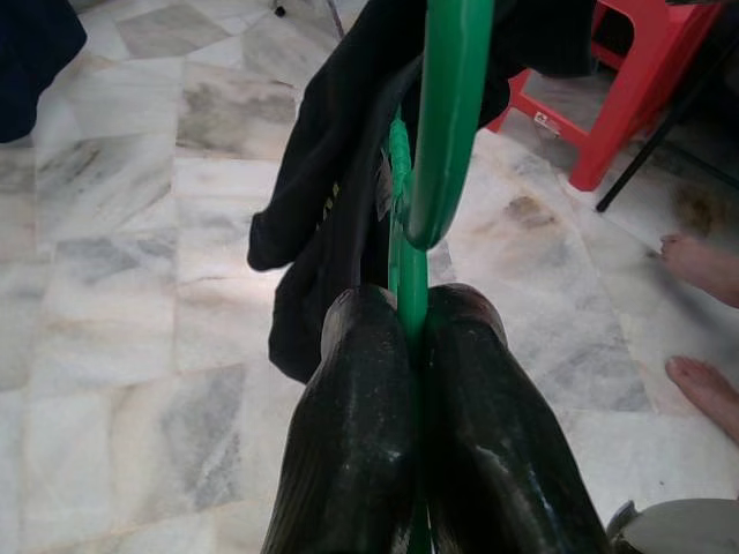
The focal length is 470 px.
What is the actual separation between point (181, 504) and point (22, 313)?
516mm

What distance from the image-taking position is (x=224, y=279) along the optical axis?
0.98 m

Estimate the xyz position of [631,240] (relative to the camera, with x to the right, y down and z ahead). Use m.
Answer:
(0.617, -0.082, 1.127)

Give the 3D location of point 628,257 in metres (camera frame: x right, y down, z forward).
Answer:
(0.598, -0.039, 1.102)

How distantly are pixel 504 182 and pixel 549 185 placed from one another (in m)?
0.12

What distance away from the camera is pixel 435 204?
0.205ft

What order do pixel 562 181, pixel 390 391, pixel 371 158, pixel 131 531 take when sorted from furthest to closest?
1. pixel 562 181
2. pixel 131 531
3. pixel 371 158
4. pixel 390 391

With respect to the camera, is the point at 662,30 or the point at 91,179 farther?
the point at 91,179

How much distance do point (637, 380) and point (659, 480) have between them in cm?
19.1

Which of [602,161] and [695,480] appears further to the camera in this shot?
[602,161]

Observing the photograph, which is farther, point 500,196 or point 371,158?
point 500,196

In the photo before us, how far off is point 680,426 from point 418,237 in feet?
3.46

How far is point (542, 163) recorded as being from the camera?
1.22m

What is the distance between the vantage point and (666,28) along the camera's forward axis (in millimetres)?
880

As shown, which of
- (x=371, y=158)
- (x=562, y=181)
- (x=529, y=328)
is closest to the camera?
(x=371, y=158)

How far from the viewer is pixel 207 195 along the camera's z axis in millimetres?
1089

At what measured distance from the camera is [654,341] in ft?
3.26

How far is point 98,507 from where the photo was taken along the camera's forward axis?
770mm

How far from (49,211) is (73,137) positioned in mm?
235

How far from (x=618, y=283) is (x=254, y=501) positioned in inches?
35.03

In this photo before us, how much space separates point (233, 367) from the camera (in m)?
0.89

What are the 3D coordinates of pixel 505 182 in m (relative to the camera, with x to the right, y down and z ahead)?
(0.326, -0.232, 1.181)

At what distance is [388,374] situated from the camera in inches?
2.47
